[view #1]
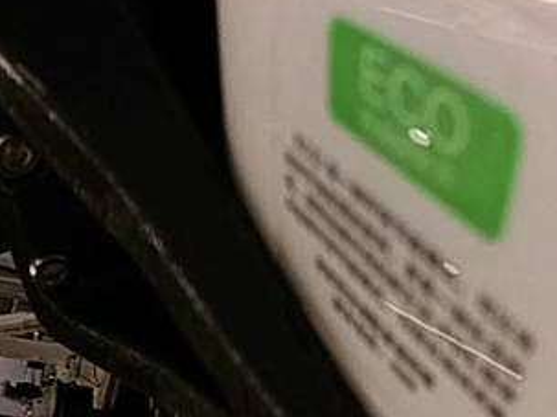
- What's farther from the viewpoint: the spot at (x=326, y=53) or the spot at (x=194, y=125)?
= spot at (x=194, y=125)
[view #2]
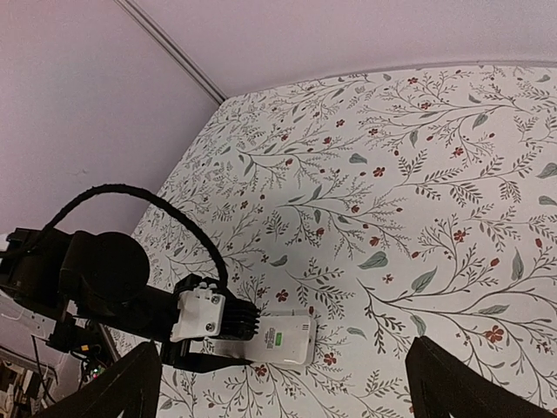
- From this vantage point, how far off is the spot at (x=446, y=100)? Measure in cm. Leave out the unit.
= 36.3
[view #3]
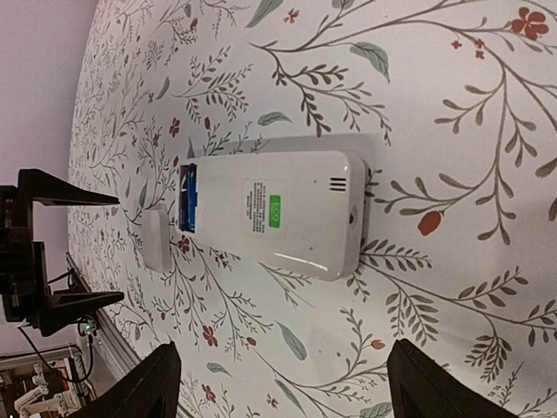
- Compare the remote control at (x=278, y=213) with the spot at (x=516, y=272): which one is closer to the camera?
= spot at (x=516, y=272)
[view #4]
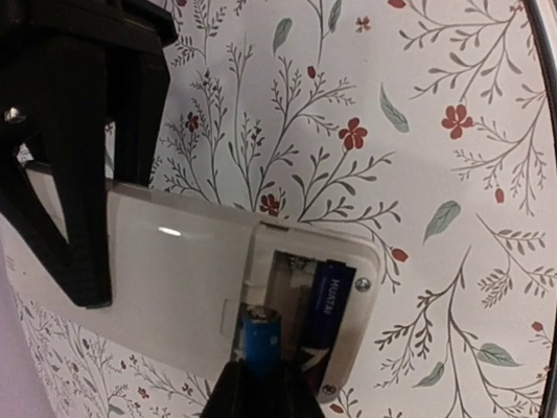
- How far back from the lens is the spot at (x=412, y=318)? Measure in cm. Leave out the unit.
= 21.0
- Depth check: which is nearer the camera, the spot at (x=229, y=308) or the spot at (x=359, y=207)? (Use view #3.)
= spot at (x=359, y=207)
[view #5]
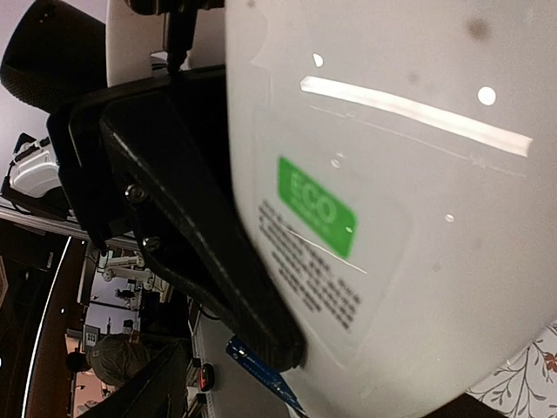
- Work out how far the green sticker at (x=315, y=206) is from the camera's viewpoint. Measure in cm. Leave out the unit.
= 3.5
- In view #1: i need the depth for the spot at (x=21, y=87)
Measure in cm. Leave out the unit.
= 6.3
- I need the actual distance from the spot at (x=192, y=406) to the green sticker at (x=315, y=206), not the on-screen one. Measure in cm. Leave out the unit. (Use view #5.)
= 89.9
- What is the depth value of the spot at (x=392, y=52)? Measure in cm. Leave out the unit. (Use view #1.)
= 3.2
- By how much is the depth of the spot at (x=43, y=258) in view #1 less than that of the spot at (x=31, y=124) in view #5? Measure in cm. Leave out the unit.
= 38.6
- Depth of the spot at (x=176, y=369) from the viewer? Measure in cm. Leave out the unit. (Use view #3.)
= 9.1
